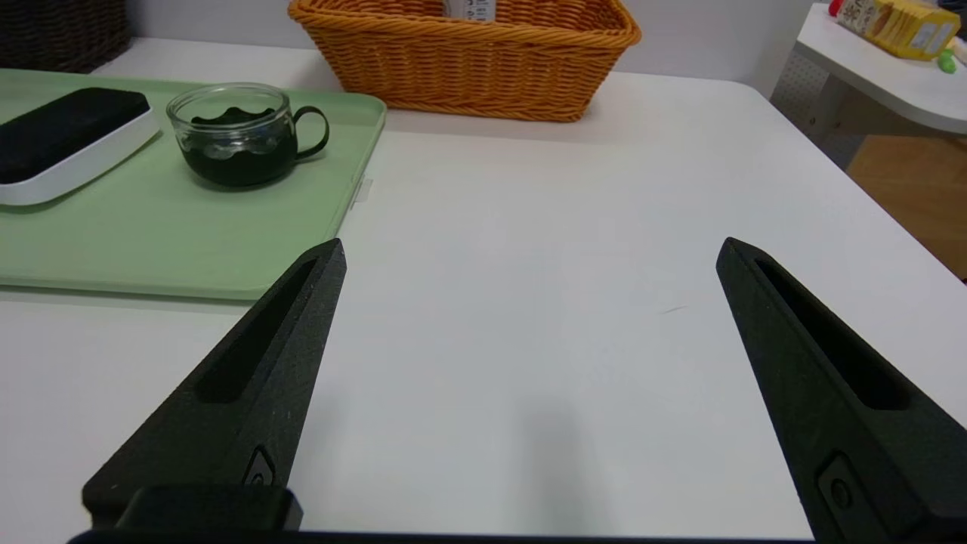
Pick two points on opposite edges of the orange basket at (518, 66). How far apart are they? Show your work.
Actual size ≈ 25.0 cm
Edges: (327, 60), (616, 60)
Size in the image = 616 - 327 = 289 px
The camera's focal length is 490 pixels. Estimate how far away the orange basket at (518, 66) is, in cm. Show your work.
Distance = focal length * actual size / size in the image = 490 * 25.0 / 289 = 42.4 cm
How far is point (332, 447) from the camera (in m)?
0.206
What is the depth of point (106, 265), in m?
0.276
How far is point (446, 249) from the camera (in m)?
0.312
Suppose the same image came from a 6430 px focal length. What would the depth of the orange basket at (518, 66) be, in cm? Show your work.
Distance = focal length * actual size / size in the image = 6430 * 25.0 / 289 = 556.2 cm
